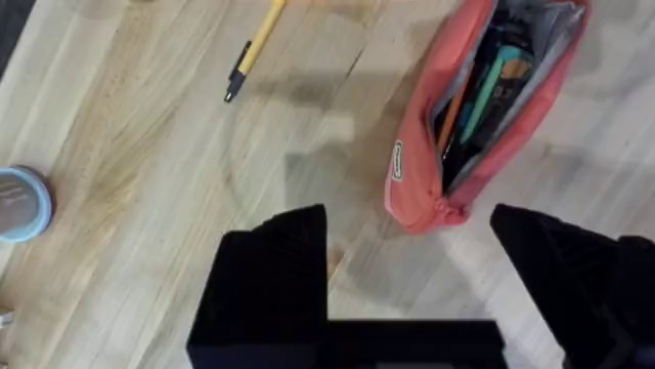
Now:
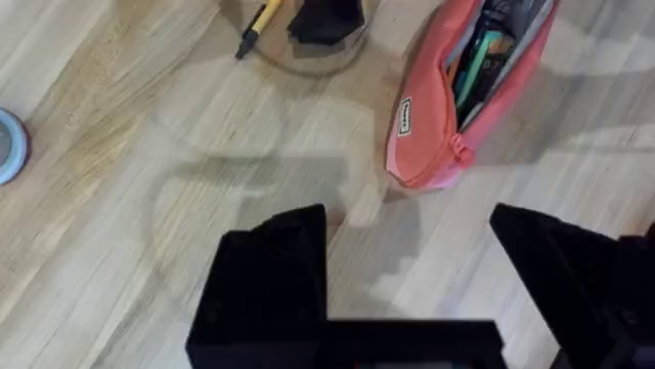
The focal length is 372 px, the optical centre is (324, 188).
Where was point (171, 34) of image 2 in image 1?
[162, 81]
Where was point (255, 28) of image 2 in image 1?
[240, 69]
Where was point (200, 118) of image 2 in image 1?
[196, 164]
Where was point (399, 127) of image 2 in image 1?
[393, 170]
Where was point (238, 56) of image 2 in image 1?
[227, 100]
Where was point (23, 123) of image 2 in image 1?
[45, 180]
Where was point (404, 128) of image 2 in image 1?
[397, 173]
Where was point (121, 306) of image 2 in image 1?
[146, 334]
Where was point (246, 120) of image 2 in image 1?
[240, 163]
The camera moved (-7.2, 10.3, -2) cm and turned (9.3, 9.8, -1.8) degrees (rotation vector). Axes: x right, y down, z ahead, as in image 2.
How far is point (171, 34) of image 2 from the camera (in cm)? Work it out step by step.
Match in image 1: (162, 81)
Lens distortion: small
With the camera's turn undone = (162, 81) rotated by (-9.3, -9.8, 1.8) degrees = (90, 131)
Parallax in y = 131 - 34 = 97 px
Pixels from centre = 131 - 188 = -57 px
Depth = (focal length * move down - pixels from centre * move ahead) / parallax = (372 * 10.3 - (-57) * (-2)) / 97 = (3831.6 - 114) / 97 = 3717.6 / 97 = 38.3 cm
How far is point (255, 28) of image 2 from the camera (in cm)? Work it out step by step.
Match in image 1: (240, 69)
Lens distortion: small
With the camera's turn undone = (240, 69) rotated by (-9.3, -9.8, 1.8) degrees = (177, 125)
Parallax in y = 125 - 28 = 97 px
Pixels from centre = 125 - 188 = -63 px
Depth = (focal length * move down - pixels from centre * move ahead) / parallax = (372 * 10.3 - (-63) * (-2)) / 97 = (3831.6 - 126) / 97 = 3705.6 / 97 = 38.2 cm
